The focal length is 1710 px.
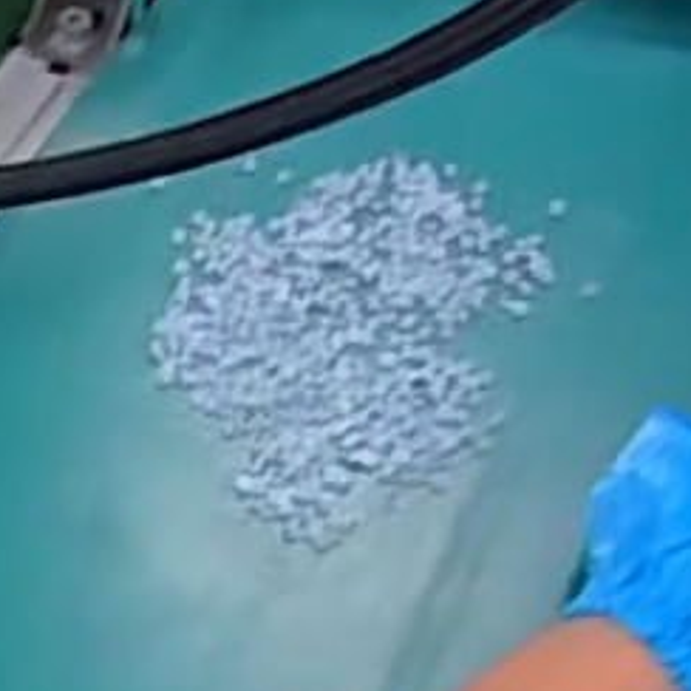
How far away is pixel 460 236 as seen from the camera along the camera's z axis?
574mm

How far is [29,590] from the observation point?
0.48 meters

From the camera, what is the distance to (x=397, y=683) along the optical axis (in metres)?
0.48

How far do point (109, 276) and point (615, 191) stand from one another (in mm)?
179

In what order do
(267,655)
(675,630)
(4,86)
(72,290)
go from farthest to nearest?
(4,86)
(72,290)
(267,655)
(675,630)

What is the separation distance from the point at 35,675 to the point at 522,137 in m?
0.25

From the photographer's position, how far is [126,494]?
0.51 metres

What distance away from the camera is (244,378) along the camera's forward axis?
53.7 cm

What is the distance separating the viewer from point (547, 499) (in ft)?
1.71

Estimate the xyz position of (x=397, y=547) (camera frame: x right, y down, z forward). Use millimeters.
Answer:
(15, 59, 507)

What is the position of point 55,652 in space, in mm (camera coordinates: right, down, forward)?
(-80, 85, 475)

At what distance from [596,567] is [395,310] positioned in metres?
0.12

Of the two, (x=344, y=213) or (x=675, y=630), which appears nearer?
(x=675, y=630)

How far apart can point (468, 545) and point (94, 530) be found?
4.30 inches

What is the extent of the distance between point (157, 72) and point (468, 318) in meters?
0.14

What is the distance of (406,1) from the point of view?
2.080 ft

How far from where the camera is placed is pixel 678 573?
17.54 inches

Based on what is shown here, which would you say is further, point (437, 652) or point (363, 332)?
point (363, 332)

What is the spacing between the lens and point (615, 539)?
47.0 centimetres

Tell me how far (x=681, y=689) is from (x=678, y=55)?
270 millimetres

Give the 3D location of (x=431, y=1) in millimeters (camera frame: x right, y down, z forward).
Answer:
(33, -129, 639)

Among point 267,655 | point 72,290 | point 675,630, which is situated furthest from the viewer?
point 72,290

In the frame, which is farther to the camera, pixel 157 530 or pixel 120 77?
pixel 120 77
